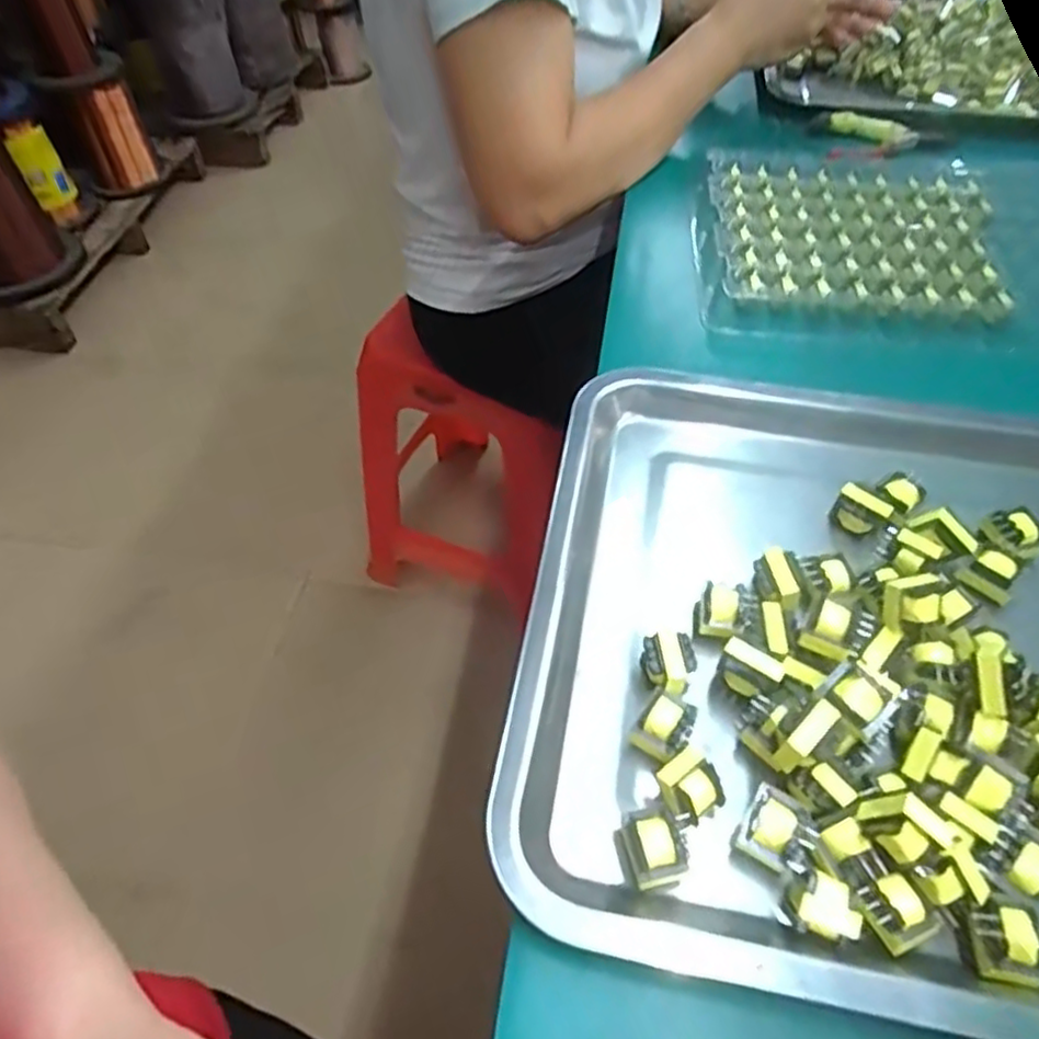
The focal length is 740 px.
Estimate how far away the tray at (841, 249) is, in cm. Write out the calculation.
Opposite edges: (712, 228), (990, 255)
Real size: about 20.2 cm
Size in pixels = sqrt((990 - 712)^2 + (255 - 228)^2) = 279 px
Depth = focal length * real size / size in pixels = 740 * 20.2 / 279 = 53.6 cm
